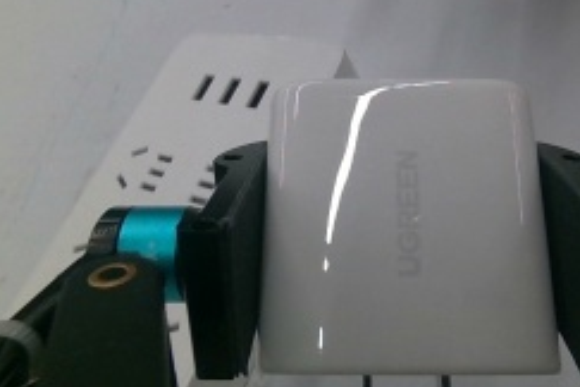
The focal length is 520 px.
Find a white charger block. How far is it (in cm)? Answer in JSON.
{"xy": [409, 278], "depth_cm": 7.3}
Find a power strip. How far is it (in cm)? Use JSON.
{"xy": [201, 113], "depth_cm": 20.6}
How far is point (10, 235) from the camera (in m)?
0.252
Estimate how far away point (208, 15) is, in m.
0.291
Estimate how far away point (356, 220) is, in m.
0.076
